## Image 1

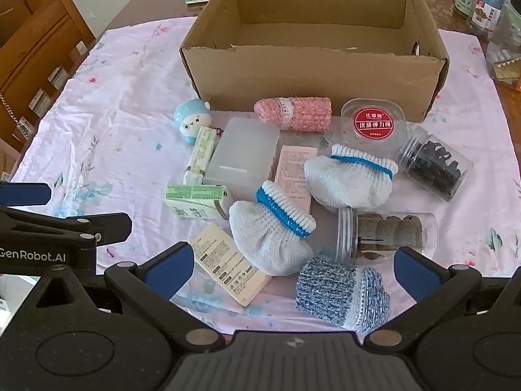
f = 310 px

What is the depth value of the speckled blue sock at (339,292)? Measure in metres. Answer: 0.237
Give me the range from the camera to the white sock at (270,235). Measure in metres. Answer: 0.263
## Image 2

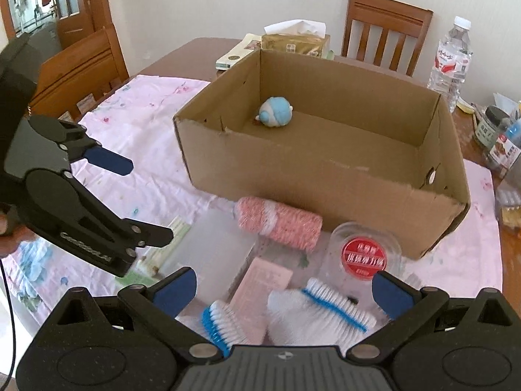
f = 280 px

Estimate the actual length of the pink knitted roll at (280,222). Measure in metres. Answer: 0.081
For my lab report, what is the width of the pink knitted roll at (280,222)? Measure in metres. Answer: 0.035
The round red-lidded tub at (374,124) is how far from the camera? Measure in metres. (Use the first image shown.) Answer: 0.325
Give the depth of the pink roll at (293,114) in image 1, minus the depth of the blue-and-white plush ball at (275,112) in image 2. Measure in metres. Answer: -0.055
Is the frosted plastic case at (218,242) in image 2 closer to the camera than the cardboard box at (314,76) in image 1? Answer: Yes
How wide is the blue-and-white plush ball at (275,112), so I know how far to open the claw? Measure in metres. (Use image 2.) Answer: 0.048
